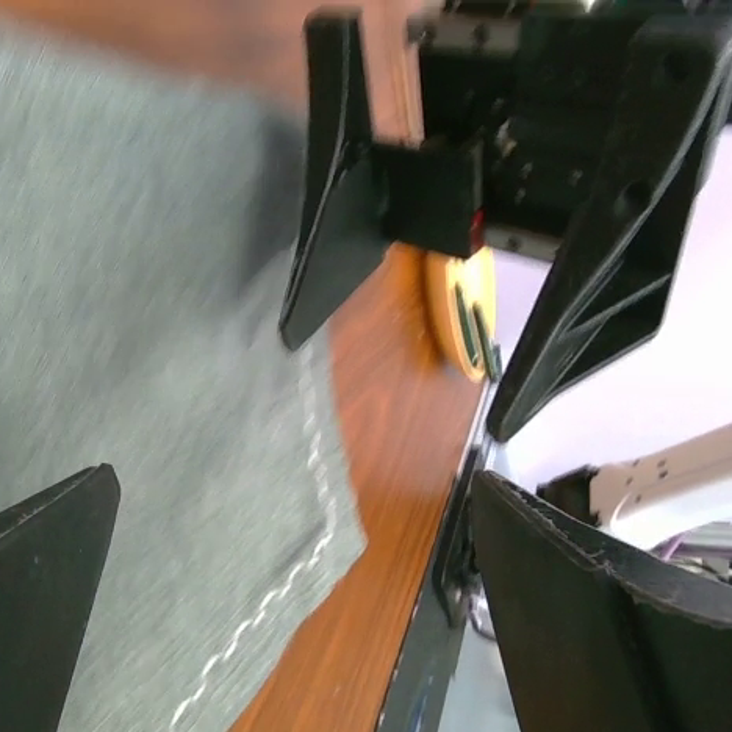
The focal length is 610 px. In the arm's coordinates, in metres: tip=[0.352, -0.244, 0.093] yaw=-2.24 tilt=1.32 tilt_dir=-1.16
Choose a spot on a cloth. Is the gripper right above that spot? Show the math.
Cloth: at (55, 226)
Spot straight below the gripper: (71, 482)
Error right in the picture: about -0.015 m
Error up in the picture: about 0.076 m
Picture right, in the arm's axes = (cos(yaw), sin(yaw)) = (cos(-2.24), sin(-2.24)) = (-0.620, -0.784)
Picture up, in the arm's axes = (-sin(yaw), cos(yaw)) = (0.784, -0.620)
Move = error right * picture right + error up * picture up = -0.015 * (-0.620, -0.784) + 0.076 * (0.784, -0.620) = (0.069, -0.035) m
Target = tip + move = (0.352, -0.244) + (0.069, -0.035) = (0.421, -0.279) m
Distance to move = sqrt(0.069^2 + (-0.035)^2) = 0.077 m
Lined up (within 0.02 m)? 0.077 >= 0.02, so no
